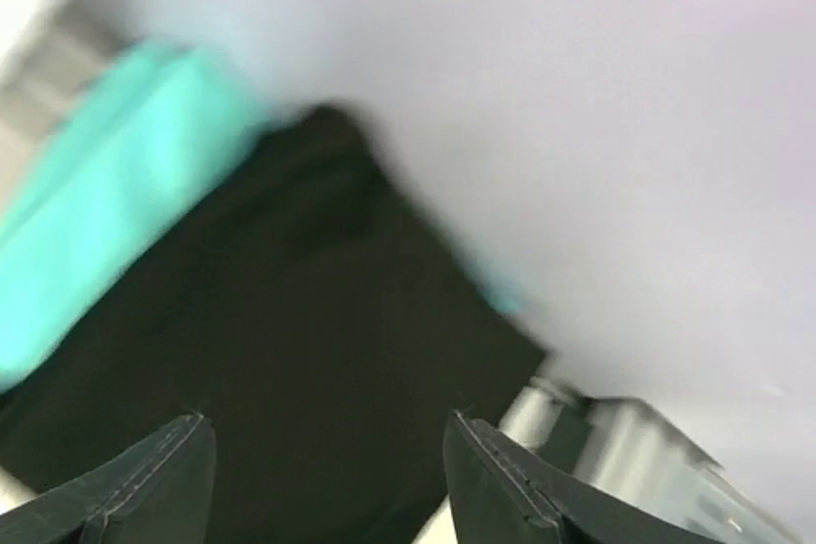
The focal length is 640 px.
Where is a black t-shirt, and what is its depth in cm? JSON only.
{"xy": [285, 311], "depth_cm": 30.7}
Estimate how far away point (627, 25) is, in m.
0.199
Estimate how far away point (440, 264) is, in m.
0.350
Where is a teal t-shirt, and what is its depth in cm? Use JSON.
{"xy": [90, 214], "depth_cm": 29.2}
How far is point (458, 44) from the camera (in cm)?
24.1
